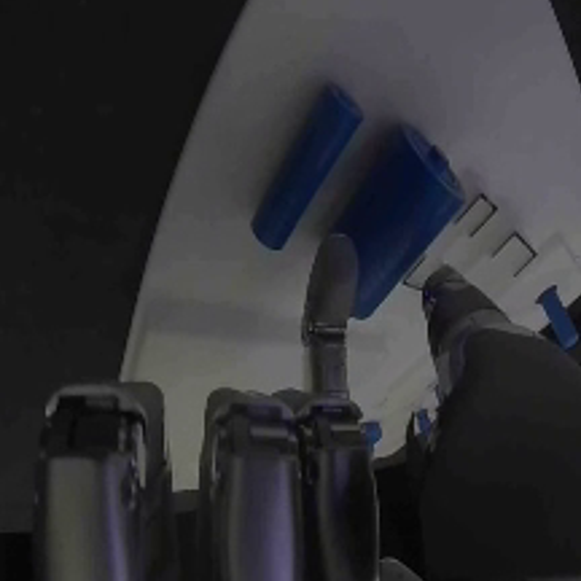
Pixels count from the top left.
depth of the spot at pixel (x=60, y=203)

117mm

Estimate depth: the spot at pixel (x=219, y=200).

133mm

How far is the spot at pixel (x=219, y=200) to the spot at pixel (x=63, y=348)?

100mm

